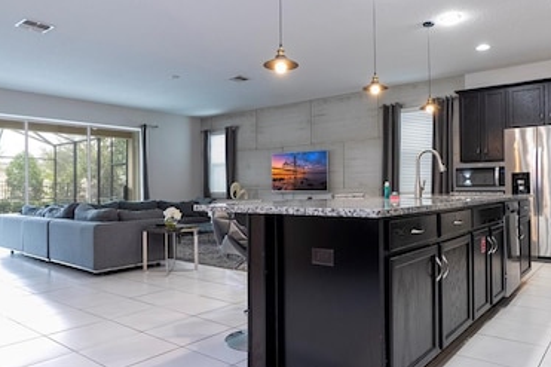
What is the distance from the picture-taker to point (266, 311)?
2.26m

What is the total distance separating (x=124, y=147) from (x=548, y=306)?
8.54 metres

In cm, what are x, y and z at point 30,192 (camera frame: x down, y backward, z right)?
(16, -819, -457)

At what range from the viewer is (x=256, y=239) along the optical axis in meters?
2.28

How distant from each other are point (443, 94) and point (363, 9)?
345cm

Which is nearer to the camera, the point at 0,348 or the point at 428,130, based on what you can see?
the point at 0,348

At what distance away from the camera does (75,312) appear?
11.9ft

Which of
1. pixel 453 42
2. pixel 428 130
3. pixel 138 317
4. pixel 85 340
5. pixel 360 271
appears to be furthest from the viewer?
pixel 428 130

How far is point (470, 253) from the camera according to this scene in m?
2.83

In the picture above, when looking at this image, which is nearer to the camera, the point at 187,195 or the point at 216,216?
the point at 216,216

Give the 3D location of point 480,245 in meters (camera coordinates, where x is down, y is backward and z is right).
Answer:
(0.44, -3.01, 1.44)

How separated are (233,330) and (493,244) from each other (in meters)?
2.05

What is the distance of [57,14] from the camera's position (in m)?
4.36

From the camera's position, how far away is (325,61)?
6058 millimetres

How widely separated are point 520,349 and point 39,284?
4553 millimetres

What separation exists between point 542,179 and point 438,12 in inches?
105

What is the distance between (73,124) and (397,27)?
267 inches

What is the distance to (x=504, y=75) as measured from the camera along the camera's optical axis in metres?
6.40

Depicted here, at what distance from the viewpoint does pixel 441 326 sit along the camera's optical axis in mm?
2415

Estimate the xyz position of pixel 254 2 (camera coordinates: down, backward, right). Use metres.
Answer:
(-1.70, -4.08, -0.19)

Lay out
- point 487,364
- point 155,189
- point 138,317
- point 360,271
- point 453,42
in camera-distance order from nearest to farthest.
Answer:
point 360,271 < point 487,364 < point 138,317 < point 453,42 < point 155,189

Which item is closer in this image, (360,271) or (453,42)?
(360,271)

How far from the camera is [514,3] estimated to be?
13.5ft
